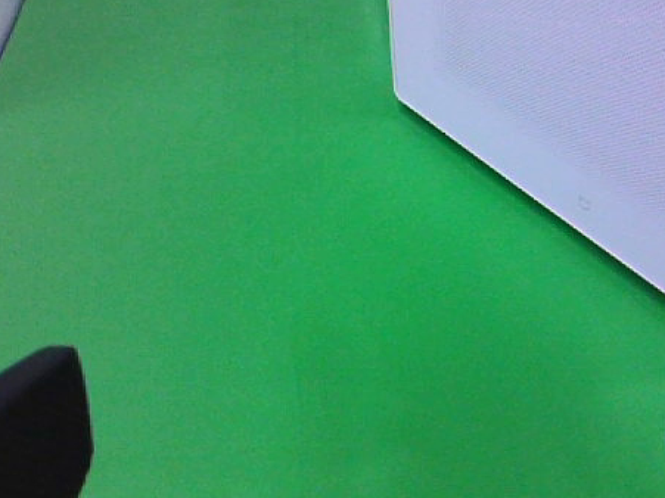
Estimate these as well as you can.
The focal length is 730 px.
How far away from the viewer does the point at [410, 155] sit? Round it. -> 0.53 m
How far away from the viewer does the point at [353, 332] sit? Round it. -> 0.44 m
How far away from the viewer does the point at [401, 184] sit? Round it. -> 0.51 m
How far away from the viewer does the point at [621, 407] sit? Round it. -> 0.38 m
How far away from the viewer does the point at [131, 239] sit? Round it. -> 0.51 m
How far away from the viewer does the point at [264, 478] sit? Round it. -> 0.39 m
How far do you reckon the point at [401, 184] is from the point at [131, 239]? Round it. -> 0.19 m
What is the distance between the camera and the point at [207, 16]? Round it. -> 0.68 m
